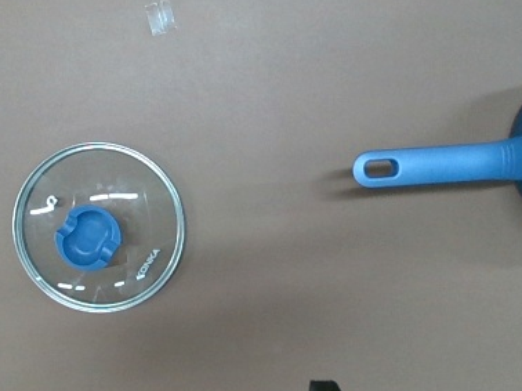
Q1. Determine whether the lid @ x=97, y=210 is narrower than 30 centimeters. Answer yes or no.
A1. yes

Q2. Do you know how wide the blue knob @ x=89, y=238 is in cm? Round it.
A2. 5 centimeters

Q3. How far off is the lid @ x=97, y=210 from the blue knob @ x=89, y=238 in cm? Round it.
A3. 3 centimeters

Q4. Give me the depth of the lid @ x=97, y=210. In cm, please. Round it.
A4. 49 centimeters

